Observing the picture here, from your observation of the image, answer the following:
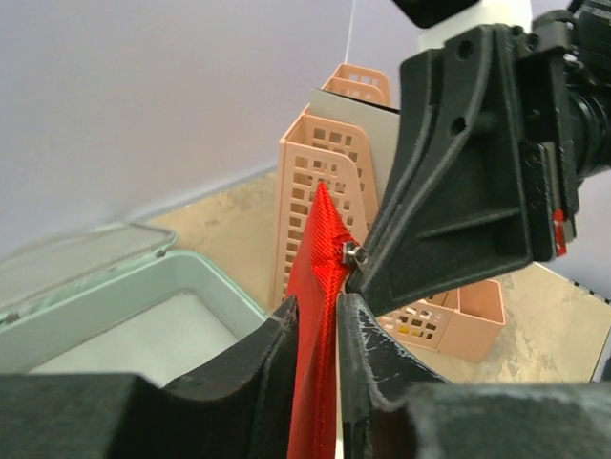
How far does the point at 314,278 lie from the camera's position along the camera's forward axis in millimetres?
147

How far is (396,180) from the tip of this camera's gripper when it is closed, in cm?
6.1

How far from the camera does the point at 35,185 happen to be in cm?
61.0

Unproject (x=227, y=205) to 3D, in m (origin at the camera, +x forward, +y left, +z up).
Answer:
(0.808, 0.147, 0.047)

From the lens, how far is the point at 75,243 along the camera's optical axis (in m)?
0.638

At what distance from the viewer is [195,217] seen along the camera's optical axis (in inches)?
30.18

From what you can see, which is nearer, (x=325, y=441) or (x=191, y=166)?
(x=325, y=441)

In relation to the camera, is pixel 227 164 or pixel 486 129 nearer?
pixel 486 129

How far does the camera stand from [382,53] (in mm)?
876

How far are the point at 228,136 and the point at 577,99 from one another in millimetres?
697

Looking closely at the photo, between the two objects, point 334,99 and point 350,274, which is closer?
point 350,274

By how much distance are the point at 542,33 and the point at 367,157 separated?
14.24 inches

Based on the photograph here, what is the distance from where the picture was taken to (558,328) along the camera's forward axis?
633mm

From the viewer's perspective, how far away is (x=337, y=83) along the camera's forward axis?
0.635m

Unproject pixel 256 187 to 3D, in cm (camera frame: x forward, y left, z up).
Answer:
(86.4, 9.9, 8.5)

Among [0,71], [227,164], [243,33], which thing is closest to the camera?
[0,71]

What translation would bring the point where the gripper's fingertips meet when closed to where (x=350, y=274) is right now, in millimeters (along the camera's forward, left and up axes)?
(5, -9, 9)

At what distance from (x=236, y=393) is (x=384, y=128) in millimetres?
452

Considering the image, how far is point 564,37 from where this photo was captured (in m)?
0.147

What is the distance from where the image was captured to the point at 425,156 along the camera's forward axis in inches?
6.65

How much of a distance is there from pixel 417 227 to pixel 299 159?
0.309 metres

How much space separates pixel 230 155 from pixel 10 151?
14.22 inches

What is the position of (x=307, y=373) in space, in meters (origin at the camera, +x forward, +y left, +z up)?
(0.135, -0.001, -0.047)

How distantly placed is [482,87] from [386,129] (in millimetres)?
334

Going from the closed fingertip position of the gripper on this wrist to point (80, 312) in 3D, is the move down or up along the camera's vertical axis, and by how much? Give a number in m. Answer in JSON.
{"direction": "down", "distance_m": 0.072}

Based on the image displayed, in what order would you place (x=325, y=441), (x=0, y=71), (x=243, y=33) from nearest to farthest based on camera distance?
(x=325, y=441), (x=0, y=71), (x=243, y=33)

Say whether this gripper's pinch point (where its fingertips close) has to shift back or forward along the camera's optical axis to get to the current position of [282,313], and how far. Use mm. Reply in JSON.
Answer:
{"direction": "back", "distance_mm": 23}
